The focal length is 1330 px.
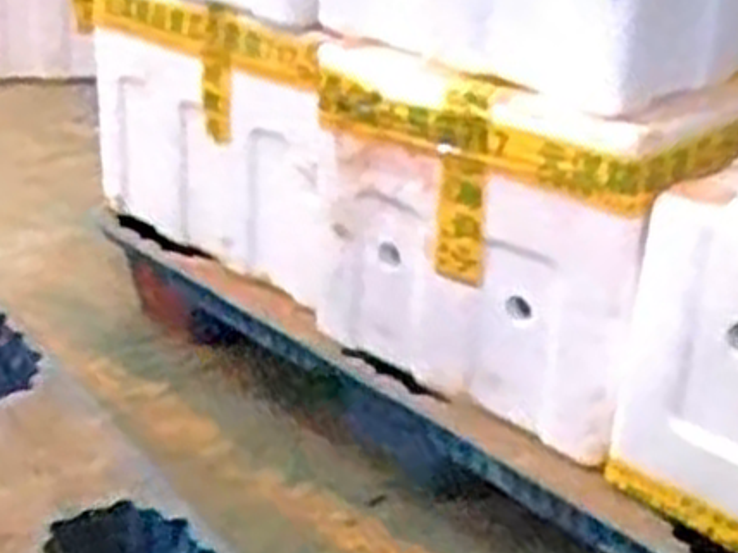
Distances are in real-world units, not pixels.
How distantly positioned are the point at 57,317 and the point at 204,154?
1.271ft

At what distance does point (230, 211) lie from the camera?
5.627ft

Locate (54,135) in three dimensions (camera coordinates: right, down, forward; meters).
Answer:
(-0.576, -0.259, 2.394)

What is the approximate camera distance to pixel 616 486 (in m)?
1.288

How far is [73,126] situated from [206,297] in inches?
32.66

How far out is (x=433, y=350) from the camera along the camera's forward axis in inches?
56.39

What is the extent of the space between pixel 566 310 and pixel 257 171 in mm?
473

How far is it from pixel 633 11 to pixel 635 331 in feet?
0.944

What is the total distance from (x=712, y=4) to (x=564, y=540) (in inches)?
20.83

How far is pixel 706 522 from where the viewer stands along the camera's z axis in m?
1.231

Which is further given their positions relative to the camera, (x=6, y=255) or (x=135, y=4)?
(x=6, y=255)

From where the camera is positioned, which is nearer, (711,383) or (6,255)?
(711,383)

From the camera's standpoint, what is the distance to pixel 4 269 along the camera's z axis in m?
1.948

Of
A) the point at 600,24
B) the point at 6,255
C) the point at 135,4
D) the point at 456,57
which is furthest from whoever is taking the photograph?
the point at 6,255

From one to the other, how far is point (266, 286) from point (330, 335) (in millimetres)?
120

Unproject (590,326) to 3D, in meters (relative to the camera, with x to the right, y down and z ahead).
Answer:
(0.207, 0.047, 1.276)

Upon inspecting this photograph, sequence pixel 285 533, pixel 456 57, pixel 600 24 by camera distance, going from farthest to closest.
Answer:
pixel 285 533, pixel 456 57, pixel 600 24

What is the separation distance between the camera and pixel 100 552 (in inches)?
46.19

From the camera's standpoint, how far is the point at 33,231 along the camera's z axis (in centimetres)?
201.8

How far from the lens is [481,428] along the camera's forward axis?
138.6 cm

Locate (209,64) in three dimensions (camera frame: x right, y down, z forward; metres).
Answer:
(-0.191, -0.253, 1.578)

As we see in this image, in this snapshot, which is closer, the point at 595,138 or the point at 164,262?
the point at 595,138

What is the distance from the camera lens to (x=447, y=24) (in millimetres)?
1324
